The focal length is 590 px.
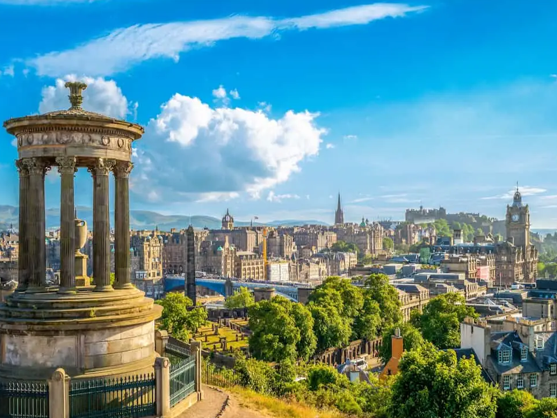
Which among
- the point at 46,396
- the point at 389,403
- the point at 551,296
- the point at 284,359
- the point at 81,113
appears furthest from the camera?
the point at 551,296

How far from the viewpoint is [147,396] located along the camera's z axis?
57.9ft

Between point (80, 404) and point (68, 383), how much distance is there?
78 centimetres

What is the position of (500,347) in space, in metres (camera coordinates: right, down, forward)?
(15.97, 9.96, 42.79)

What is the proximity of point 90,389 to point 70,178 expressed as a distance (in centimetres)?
691

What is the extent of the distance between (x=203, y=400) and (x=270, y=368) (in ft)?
73.6

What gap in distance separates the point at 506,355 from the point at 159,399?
3264 cm

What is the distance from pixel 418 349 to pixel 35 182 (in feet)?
76.6

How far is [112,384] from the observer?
1738 centimetres

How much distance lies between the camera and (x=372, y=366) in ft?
224

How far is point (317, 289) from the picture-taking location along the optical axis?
76.7 m

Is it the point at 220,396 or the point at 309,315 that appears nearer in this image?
the point at 220,396

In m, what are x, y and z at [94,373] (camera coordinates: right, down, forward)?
(-5.54, 4.95, 17.91)

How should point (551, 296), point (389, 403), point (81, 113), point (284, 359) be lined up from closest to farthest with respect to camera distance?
point (81, 113) < point (389, 403) < point (284, 359) < point (551, 296)

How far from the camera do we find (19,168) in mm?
20126

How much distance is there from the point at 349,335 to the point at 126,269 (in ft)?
170

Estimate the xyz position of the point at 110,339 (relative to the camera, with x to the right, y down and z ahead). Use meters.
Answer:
(-5.18, 4.04, 18.36)

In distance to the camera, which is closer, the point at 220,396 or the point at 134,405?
the point at 134,405

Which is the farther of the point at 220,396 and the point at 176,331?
the point at 176,331

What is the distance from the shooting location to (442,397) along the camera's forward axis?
98.2 ft

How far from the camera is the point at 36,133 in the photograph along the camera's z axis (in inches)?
768

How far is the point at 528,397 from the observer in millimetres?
37179

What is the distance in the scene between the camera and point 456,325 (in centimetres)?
6143
